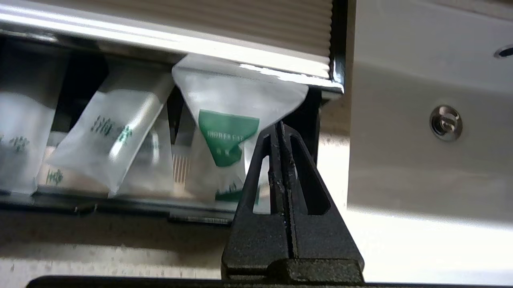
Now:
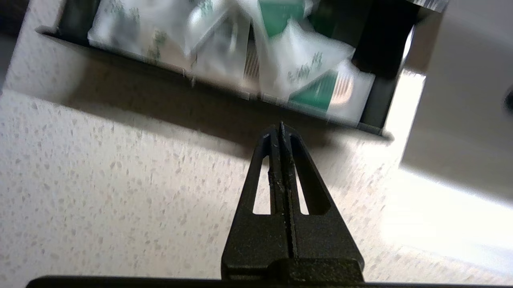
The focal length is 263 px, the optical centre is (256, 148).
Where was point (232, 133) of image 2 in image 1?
[162, 240]
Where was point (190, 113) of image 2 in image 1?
[109, 228]
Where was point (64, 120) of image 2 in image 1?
out of view
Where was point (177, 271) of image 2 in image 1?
out of view
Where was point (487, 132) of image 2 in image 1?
[426, 158]
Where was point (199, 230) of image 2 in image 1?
out of view
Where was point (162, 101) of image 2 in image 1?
[73, 222]
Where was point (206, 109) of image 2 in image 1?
[127, 219]
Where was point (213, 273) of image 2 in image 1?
out of view
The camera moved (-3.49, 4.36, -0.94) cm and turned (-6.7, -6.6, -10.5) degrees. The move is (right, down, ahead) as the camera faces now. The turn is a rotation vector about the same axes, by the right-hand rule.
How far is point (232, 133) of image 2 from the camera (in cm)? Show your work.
In image 1: (162, 240)
Lens distortion: small
Without the rotation = (162, 240) rotated by (6.7, 6.6, 10.5) degrees = (186, 190)
Parallax in y = 190 − 133 = 57 px
Pixels from centre = 190 − 148 = 42 px
Depth = (focal length × move down − pixels from centre × move ahead) ÷ parallax = (263 × 4.36 − 42 × (-0.94)) ÷ 57 = (1146.68 − (-39.48)) ÷ 57 = 1186.16 ÷ 57 = 20.8 cm
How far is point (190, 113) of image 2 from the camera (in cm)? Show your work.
In image 1: (109, 228)
Lens distortion: small
Without the rotation = (109, 228) rotated by (6.7, 6.6, 10.5) degrees = (141, 169)
Parallax in y = 169 − 113 = 56 px
Pixels from centre = 169 − 148 = 21 px
Depth = (focal length × move down − pixels from centre × move ahead) ÷ parallax = (263 × 4.36 − 21 × (-0.94)) ÷ 56 = (1146.68 − (-19.74)) ÷ 56 = 1166.42 ÷ 56 = 20.8 cm
